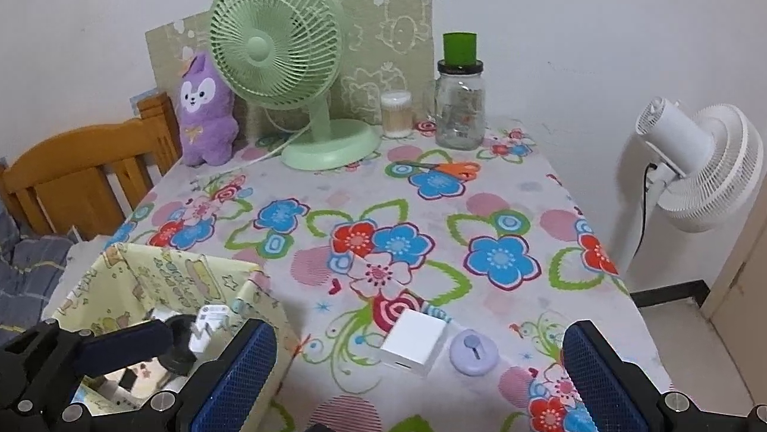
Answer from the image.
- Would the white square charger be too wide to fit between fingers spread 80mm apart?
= no
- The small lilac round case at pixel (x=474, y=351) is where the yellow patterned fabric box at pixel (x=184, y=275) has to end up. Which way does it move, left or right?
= right
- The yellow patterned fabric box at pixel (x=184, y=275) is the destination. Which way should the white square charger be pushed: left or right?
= left
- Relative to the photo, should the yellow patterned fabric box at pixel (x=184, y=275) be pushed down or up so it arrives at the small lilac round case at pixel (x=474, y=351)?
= down
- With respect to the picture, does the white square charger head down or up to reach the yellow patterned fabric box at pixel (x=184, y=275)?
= up
